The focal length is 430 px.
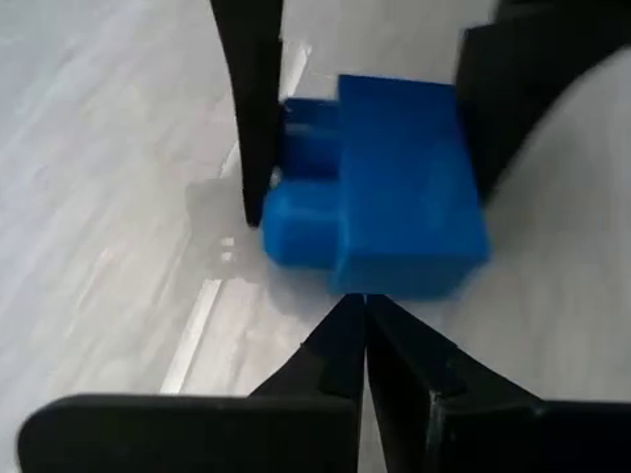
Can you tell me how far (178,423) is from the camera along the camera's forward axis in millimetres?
34

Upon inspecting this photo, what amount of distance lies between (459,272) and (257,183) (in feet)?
0.20

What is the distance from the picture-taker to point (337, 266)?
0.12 meters

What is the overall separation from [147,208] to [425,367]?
111 mm

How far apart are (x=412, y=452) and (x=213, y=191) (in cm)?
10.9

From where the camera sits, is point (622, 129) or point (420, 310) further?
point (622, 129)

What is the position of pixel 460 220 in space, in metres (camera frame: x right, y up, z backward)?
(0.038, 0.004, -0.113)

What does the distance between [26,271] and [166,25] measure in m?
0.13

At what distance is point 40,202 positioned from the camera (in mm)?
142

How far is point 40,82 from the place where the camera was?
17.1 cm

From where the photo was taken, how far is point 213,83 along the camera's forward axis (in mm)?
177

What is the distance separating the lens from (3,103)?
0.17 metres

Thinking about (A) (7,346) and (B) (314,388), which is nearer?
(B) (314,388)

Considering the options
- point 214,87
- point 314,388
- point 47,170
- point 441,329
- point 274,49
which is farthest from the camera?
point 214,87

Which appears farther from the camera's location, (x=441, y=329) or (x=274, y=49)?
(x=441, y=329)

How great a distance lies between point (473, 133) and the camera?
134 mm

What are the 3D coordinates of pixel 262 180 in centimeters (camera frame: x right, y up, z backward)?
(-1.5, 1.6, -12.3)

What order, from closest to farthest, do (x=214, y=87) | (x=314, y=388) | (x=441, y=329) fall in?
(x=314, y=388)
(x=441, y=329)
(x=214, y=87)

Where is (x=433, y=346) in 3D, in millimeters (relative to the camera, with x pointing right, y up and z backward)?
(21, -19, -74)

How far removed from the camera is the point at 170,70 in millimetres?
180

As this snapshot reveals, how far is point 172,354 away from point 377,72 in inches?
5.54

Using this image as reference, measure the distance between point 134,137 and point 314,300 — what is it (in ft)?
0.31

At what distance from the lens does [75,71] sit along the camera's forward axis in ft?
0.58
